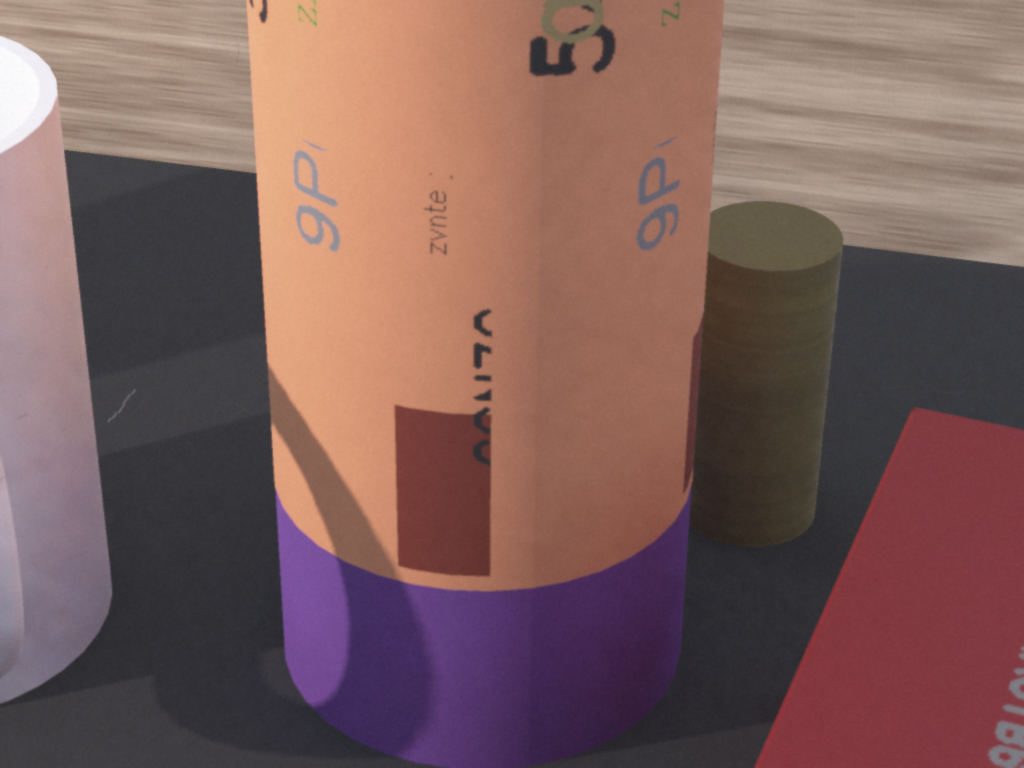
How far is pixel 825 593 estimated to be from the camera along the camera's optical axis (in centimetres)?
43.1

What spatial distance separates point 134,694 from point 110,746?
0.014 m

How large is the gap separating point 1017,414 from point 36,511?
22.1 cm

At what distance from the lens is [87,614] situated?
1.352 ft

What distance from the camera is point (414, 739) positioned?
386 millimetres

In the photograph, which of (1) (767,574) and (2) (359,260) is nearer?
(2) (359,260)

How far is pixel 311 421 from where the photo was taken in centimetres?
36.2

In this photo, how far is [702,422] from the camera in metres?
0.434

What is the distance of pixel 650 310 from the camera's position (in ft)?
1.146

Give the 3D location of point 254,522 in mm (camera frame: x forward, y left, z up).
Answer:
(449, 53, -29)

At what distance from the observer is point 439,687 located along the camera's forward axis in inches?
14.88

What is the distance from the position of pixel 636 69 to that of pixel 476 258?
0.037m

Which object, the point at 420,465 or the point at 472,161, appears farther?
the point at 420,465

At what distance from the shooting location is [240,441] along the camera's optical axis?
1.556 ft

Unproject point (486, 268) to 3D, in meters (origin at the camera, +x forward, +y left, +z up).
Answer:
(0.332, 0.004, 0.018)

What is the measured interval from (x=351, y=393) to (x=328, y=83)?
5.4 centimetres

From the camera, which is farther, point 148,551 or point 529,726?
point 148,551

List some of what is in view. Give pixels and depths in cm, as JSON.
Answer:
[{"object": "cylinder", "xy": [763, 371], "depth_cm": 42.1}]
